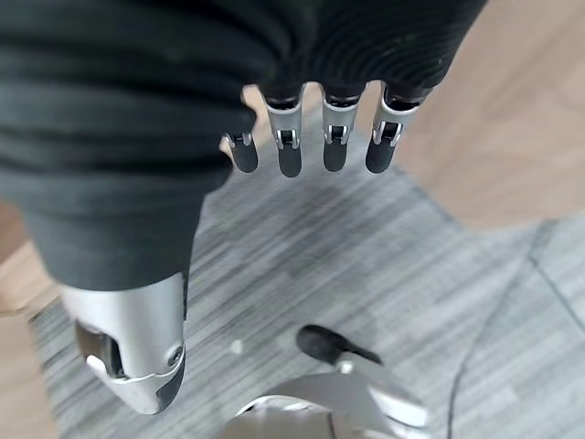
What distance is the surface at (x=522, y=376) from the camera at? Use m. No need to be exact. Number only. 0.55
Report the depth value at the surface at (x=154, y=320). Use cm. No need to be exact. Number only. 9
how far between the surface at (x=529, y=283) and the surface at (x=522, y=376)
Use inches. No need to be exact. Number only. 7
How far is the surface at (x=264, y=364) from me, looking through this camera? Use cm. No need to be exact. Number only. 61
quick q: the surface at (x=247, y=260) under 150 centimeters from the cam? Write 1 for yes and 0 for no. 1
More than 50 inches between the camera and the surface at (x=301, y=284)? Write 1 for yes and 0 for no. 0
